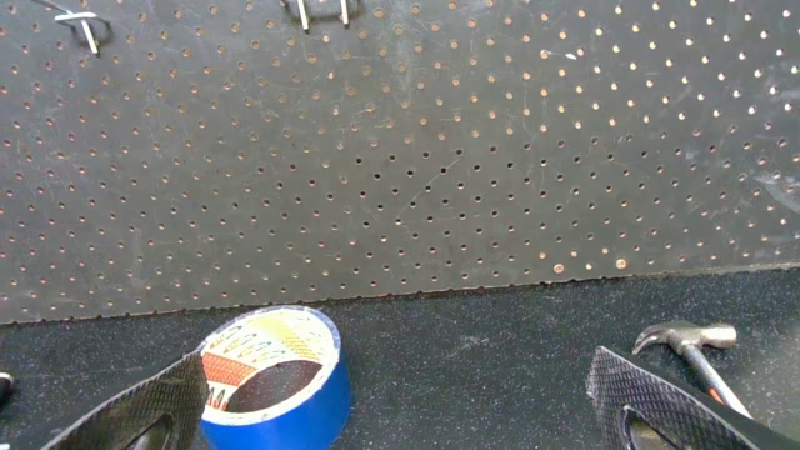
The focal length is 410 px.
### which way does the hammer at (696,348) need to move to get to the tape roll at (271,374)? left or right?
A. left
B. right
A

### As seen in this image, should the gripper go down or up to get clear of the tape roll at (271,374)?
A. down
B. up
B

